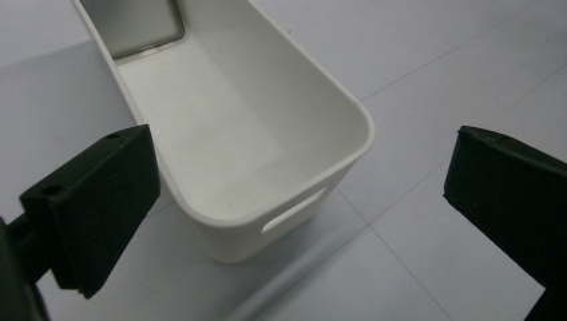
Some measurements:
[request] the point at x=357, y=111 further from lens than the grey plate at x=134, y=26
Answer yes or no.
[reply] No
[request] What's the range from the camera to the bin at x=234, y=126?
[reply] The bin at x=234, y=126 sits about 242 mm away.
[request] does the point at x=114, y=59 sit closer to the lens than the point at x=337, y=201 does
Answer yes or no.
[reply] No
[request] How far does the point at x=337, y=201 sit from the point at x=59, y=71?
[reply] Roughly 263 mm.
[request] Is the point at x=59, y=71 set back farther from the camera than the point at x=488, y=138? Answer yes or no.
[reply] Yes
